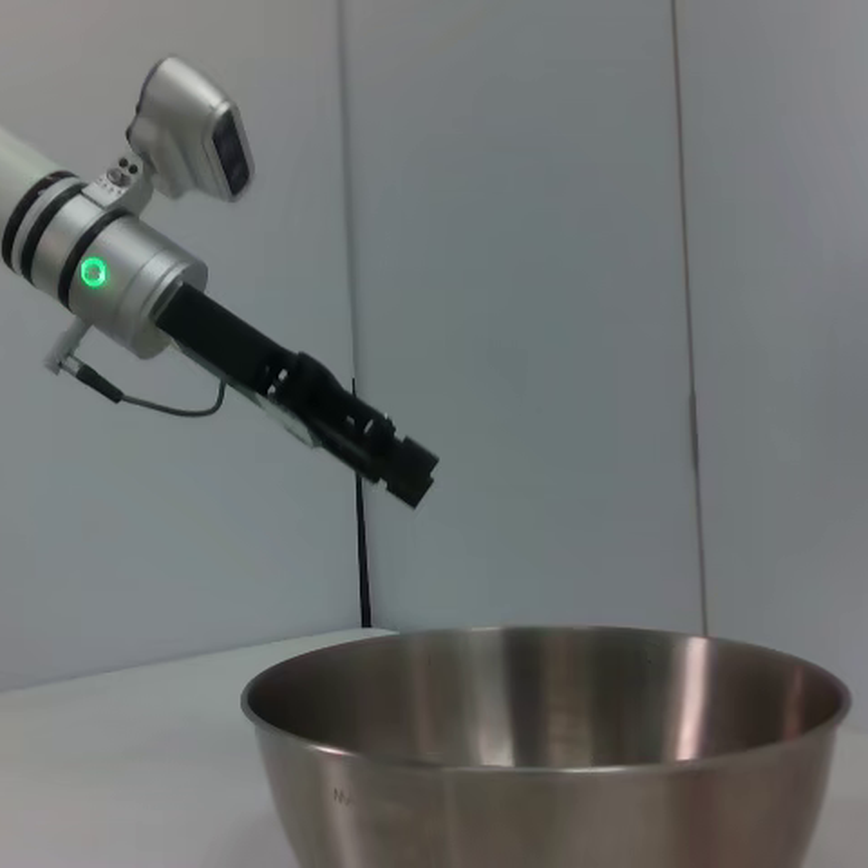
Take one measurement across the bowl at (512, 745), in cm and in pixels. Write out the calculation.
Physical size ≈ 18.1 cm
Edge pixels: (261, 747), (832, 747)
Size in pixels = 832 − 261 = 571 px
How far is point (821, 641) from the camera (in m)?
0.65
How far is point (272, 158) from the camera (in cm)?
100.4
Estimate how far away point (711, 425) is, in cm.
70.4
